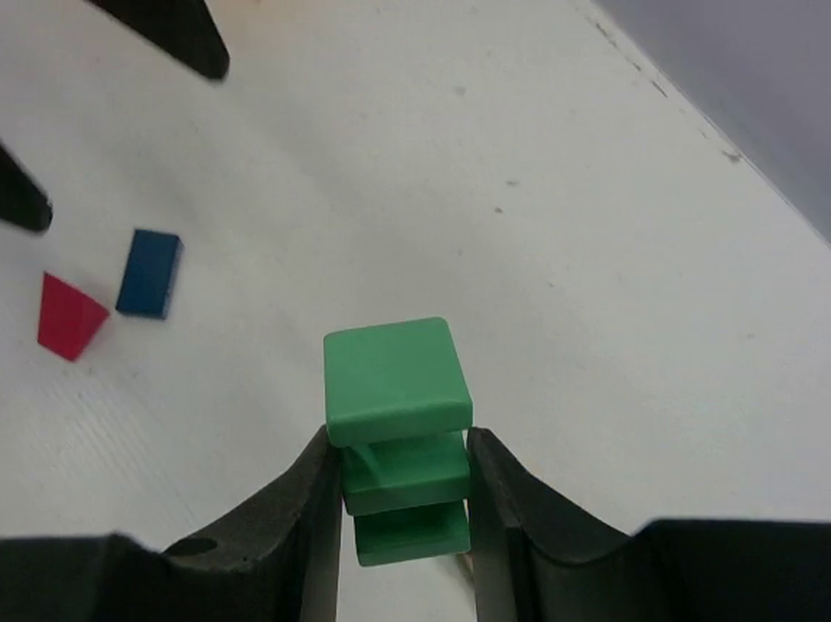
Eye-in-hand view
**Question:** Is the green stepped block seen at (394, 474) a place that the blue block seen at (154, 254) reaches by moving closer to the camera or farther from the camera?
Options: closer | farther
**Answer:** closer

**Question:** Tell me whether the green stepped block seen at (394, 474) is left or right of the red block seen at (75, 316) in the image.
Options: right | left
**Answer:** right

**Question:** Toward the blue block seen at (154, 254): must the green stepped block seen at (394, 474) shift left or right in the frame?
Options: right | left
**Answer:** left

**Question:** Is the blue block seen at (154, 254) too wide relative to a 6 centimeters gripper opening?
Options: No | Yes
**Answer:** No

